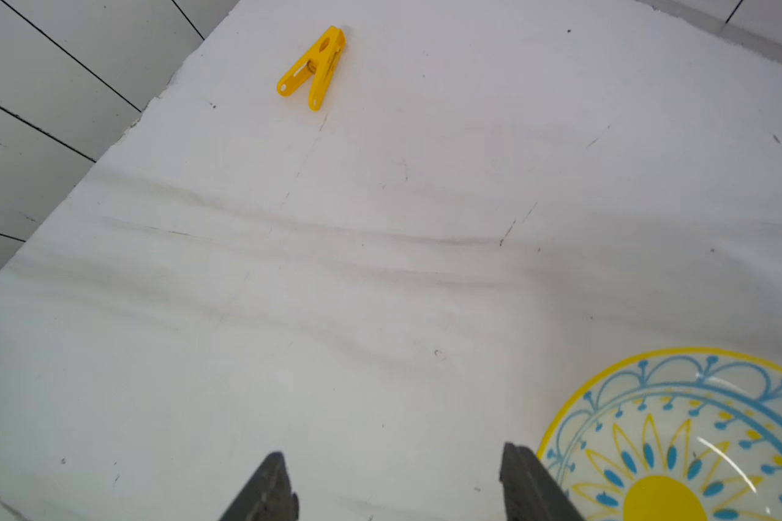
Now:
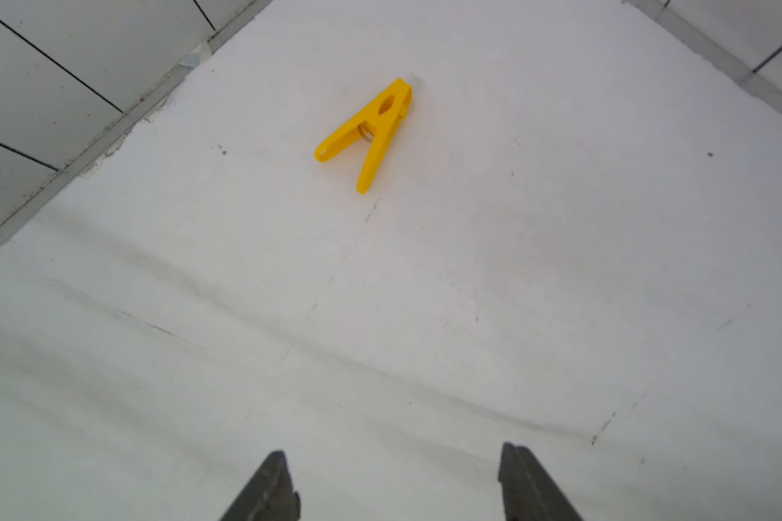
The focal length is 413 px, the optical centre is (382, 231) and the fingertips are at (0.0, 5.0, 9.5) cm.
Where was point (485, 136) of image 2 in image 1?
[401, 55]
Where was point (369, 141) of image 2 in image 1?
[314, 73]
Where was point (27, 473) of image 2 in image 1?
[90, 348]
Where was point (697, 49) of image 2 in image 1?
out of view
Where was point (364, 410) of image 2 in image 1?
[329, 256]
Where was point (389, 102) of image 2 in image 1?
[326, 42]
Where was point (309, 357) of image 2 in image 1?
[286, 229]
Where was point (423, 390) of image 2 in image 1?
[371, 234]
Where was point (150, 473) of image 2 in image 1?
[178, 330]
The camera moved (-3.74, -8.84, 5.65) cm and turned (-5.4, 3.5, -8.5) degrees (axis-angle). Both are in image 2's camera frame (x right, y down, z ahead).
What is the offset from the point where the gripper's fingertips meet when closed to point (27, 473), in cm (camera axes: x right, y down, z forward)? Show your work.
In image 1: (90, 348)
Lens distortion: small
Corrected for the turn = (90, 348) rotated by (5.4, -3.5, 8.5) degrees = (44, 264)
Shift in y = 264 − 473 = -209 px
Pixels from centre = 264 − 231 = 33 px
Depth = (focal length × move down − pixels from centre × move ahead) ÷ shift = (413 × (-8.84) − 33 × 5.65) ÷ (-209) = (-3650.92 − 186.45) ÷ (-209) = -3837.37 ÷ (-209) = 18.4 cm
Right of the camera ≈ -15.9 cm
Down from the camera ≈ 10.2 cm
Offset = (right, down, depth) − fingertips = (-15.9, 10.2, 18.4) − (0.0, 5.0, 9.5) = (-15.9, 5.2, 8.9) cm
Between the fingers? no
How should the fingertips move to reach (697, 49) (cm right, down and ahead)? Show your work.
In image 1: out of view, so can't triangulate
Depth ≈ 22.7 cm
Right of the camera ≈ 17.3 cm
Down from the camera ≈ -9.4 cm
Offset = (right, down, depth) − fingertips = (17.3, -9.4, 22.7) − (0.0, 5.0, 9.5) = (17.3, -14.4, 13.2) cm
Between the fingers? no
